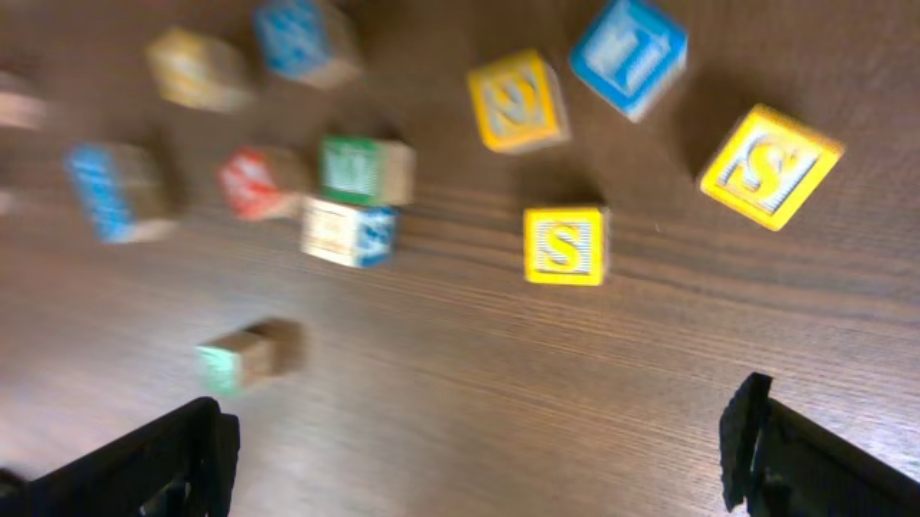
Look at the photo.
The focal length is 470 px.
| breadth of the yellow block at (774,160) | 32mm |
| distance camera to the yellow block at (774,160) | 158mm |
